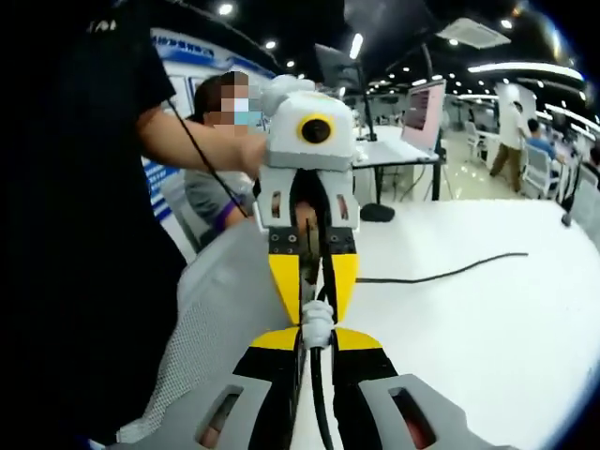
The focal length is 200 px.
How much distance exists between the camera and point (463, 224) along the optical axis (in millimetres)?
488

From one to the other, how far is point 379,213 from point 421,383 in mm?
503

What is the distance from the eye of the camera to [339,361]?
0.07 m

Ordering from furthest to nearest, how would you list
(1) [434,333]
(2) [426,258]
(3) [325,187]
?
(2) [426,258] → (1) [434,333] → (3) [325,187]

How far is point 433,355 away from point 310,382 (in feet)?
0.60

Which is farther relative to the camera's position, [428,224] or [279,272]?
[428,224]

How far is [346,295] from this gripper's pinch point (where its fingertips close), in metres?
0.03

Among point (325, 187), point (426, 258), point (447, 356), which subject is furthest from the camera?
point (426, 258)

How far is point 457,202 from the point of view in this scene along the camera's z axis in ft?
1.99

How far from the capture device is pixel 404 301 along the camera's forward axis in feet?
1.00

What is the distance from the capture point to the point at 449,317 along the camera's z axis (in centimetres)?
25.8

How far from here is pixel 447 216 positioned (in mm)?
528

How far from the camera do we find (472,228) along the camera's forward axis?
467 mm

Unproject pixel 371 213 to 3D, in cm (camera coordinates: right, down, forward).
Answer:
(17.0, -5.1, 51.6)

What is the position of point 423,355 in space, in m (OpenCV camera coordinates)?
(0.168, 0.182, 0.214)

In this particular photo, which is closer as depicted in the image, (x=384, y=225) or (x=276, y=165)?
(x=276, y=165)

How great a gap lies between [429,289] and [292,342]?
1.105ft

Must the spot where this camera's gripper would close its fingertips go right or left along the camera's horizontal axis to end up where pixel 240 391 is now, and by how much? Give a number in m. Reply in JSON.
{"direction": "left", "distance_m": 0.026}

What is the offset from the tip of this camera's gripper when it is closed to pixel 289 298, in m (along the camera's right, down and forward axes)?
(-0.018, -0.014, 0.010)

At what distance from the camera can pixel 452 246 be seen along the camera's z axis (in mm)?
411

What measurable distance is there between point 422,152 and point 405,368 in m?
0.63

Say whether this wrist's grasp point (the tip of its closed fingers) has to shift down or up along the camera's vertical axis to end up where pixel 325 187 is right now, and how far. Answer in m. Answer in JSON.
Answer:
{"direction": "up", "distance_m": 0.100}

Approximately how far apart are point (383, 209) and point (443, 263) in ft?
0.75

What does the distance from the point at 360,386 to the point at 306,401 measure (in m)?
0.21

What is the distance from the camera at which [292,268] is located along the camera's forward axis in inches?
5.58

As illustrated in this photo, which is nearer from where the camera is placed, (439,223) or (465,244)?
(465,244)

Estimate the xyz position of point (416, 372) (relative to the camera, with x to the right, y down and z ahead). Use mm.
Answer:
(151, 197, 195)
